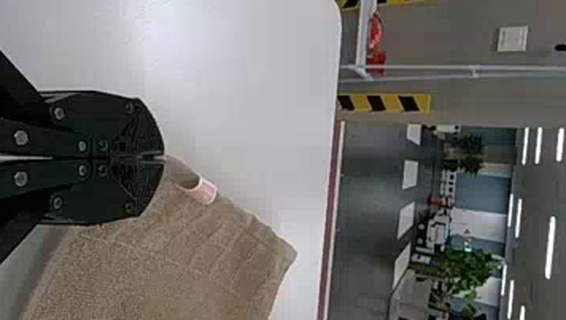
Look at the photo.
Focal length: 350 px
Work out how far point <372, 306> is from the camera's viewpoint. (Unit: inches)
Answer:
194.8in or so.
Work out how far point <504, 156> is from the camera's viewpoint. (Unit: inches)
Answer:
487.9in or so.
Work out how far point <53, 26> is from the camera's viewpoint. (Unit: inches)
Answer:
8.2in or so.
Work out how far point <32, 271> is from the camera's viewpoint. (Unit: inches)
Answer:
8.5in or so.
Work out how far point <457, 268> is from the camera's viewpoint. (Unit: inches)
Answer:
314.9in or so.
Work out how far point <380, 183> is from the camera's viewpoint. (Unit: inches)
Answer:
186.8in or so.
